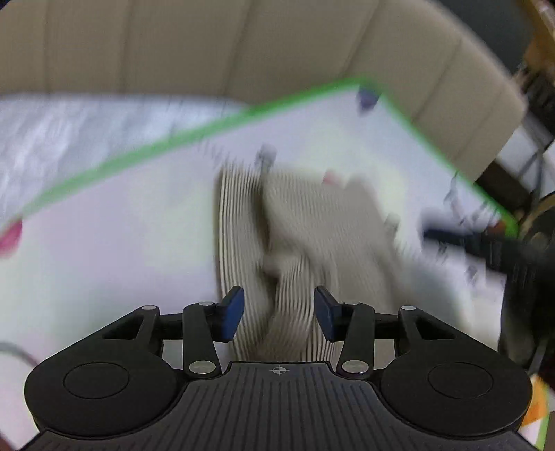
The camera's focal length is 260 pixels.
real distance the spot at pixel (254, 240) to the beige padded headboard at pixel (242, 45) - 28.9 centimetres
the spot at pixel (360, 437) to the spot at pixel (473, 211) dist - 58.3 centimetres
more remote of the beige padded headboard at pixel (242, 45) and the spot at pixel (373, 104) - the spot at pixel (373, 104)
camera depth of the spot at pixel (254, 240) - 22.5 centimetres
